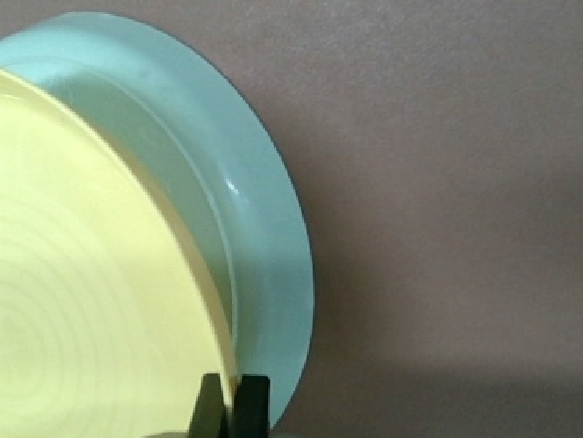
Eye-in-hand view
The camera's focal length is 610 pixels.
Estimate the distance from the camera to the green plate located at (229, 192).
The camera is separated from the green plate located at (229, 192) by 19.3 cm.
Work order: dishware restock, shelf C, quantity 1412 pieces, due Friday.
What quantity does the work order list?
1412 pieces
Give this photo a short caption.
Two overlapping plates by a gripper
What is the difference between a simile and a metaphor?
A simile compares things using words such as "like" or "as", while a metaphor says one thing is another.
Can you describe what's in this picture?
A pale yellow round dish overlaps a light blue-green one at the left, with dark gripper tips at the yellow rim and a plain brownish-grey surface filling the right side.
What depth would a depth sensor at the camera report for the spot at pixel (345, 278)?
The camera is separated from the spot at pixel (345, 278) by 19.2 cm.
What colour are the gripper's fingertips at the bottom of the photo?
Black
